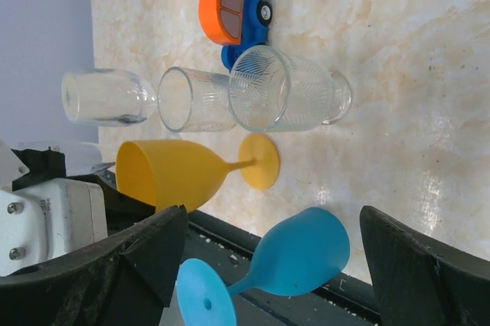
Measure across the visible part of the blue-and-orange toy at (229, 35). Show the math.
Actual size ≈ 7.3 cm
Endpoints: (206, 35), (268, 35)
Size in the image = 268 − 206 = 62 px
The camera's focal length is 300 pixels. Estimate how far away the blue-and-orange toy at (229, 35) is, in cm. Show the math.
Depth = focal length × actual size ÷ size in the image = 300 × 7.3 ÷ 62 = 35.3 cm
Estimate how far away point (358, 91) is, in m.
0.305
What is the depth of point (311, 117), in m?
0.257
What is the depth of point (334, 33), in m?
0.313
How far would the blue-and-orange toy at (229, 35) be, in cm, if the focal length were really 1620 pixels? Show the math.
Depth = focal length × actual size ÷ size in the image = 1620 × 7.3 ÷ 62 = 190.7 cm
